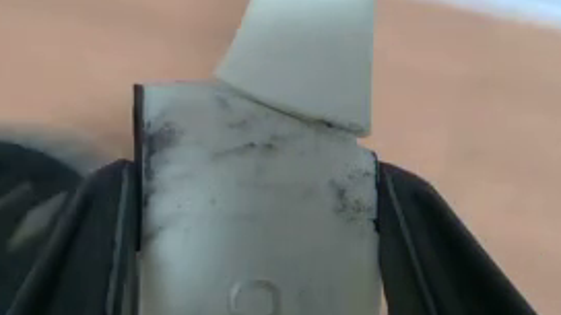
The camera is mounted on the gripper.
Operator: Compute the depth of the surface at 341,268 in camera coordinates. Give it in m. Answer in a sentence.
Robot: I'd say 0.121 m.
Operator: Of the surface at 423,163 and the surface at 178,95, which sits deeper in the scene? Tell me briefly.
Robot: Looks like the surface at 423,163.
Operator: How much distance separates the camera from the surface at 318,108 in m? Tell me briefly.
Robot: Roughly 0.124 m.
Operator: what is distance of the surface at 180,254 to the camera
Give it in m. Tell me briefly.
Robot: Close to 0.116 m.
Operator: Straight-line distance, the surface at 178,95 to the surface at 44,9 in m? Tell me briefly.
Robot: roughly 0.562 m
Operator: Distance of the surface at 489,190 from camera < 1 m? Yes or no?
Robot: Yes
